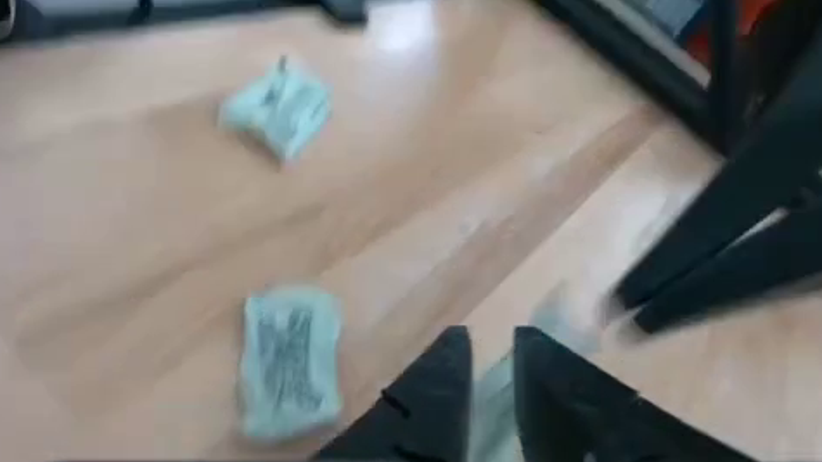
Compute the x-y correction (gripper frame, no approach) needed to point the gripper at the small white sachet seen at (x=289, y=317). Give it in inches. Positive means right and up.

-2.2, -0.9

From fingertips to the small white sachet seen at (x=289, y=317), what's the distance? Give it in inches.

3.4

